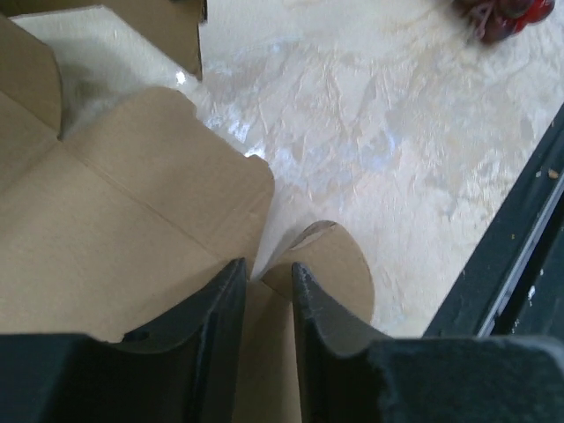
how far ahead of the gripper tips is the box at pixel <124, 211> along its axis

1.5 centimetres

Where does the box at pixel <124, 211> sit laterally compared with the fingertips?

left 5.9 centimetres

